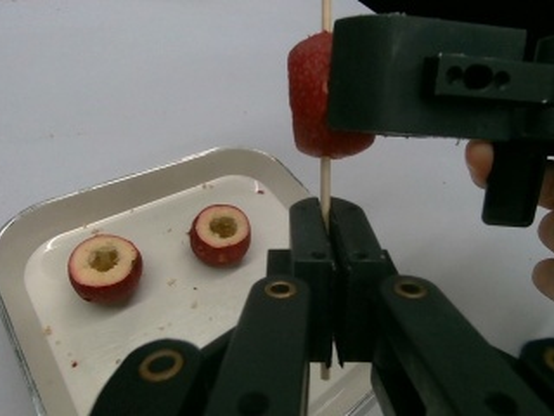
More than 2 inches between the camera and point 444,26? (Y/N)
Y
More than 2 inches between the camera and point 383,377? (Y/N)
Y
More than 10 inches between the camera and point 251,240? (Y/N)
N
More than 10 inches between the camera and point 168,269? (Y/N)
N
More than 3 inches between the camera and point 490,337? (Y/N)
Y
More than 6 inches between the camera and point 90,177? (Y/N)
Y
